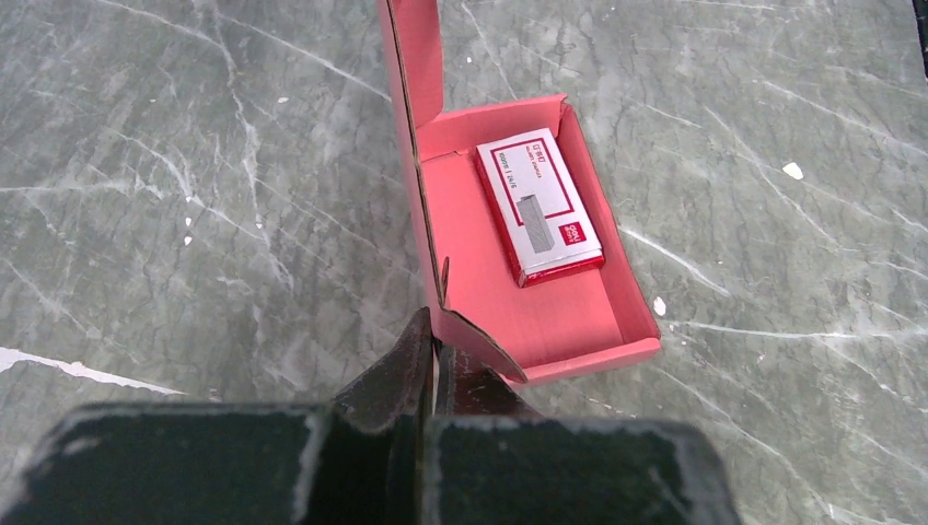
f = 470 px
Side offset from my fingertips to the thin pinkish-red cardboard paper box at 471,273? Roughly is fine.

right by 1 cm

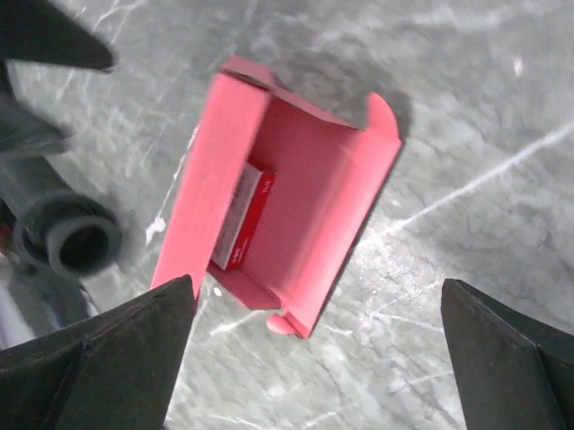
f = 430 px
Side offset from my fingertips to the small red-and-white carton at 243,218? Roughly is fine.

left by 5 cm

